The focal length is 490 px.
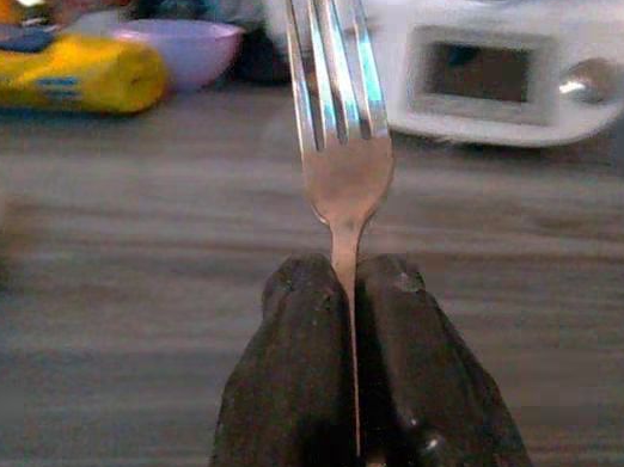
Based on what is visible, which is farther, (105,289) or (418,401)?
(105,289)

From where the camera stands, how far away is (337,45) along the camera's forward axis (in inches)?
5.42

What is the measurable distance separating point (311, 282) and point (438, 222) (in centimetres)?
24.4

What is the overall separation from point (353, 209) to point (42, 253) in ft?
0.64

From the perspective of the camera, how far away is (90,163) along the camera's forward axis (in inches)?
13.78

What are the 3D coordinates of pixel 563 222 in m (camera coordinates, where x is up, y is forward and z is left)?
(0.007, 0.328, -0.167)

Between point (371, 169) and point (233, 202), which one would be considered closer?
point (371, 169)

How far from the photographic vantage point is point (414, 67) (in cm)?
43.2

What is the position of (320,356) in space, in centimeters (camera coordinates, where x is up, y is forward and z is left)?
(-1.7, 6.5, -0.1)

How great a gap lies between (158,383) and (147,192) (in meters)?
0.17

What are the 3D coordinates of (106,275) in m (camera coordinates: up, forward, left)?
(-0.021, 0.232, 0.101)

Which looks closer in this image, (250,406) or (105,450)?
(250,406)

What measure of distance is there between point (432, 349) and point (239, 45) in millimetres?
599

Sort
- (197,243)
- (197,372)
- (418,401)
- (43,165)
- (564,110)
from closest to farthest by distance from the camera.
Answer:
(418,401), (197,372), (197,243), (43,165), (564,110)

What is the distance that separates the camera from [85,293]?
8.61 inches

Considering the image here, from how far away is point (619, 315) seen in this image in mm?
239

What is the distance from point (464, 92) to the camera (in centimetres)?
42.3

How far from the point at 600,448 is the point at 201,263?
0.610 feet

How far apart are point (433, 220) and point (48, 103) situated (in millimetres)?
337

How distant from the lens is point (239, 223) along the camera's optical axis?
288 mm

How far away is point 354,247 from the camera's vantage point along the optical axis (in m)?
0.11

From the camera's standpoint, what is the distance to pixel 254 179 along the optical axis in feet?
1.14

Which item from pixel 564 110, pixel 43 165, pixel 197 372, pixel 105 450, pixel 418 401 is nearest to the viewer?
pixel 418 401
